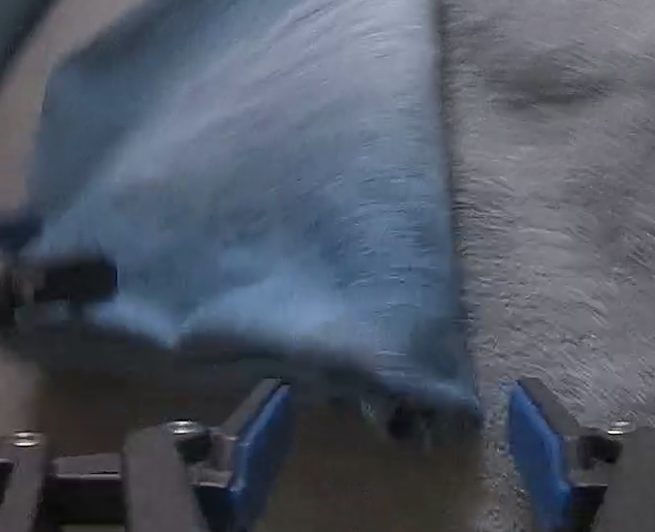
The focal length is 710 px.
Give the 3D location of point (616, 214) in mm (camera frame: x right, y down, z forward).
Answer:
(75, -13, 179)

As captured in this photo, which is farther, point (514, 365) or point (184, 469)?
point (514, 365)

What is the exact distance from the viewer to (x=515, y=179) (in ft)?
0.681

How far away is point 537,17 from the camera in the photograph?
23.3 centimetres

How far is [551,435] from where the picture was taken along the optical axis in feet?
0.318

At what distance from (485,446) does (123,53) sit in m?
0.273

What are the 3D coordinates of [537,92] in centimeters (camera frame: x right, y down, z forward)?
(6.6, -5.5, 21.8)

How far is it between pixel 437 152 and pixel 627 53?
0.218 ft

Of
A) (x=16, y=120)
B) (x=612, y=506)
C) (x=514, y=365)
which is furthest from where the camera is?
(x=16, y=120)

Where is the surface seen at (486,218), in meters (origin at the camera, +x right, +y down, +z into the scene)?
(0.047, -0.014, 0.208)

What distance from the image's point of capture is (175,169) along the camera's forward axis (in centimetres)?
28.4

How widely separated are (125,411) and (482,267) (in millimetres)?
168

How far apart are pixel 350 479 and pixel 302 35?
16.1 cm

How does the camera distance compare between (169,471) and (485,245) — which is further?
(485,245)

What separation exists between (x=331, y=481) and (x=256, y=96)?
14.3cm

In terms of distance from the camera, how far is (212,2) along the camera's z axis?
31.9 cm

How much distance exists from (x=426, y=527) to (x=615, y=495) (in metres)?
0.111

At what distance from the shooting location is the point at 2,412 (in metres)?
0.378

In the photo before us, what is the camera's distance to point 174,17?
0.332 meters

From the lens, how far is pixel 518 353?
181 mm

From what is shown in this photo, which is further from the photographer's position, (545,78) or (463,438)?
(545,78)

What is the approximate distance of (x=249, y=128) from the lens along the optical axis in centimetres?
26.0

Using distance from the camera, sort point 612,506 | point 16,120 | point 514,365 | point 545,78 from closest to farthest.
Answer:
point 612,506 < point 514,365 < point 545,78 < point 16,120
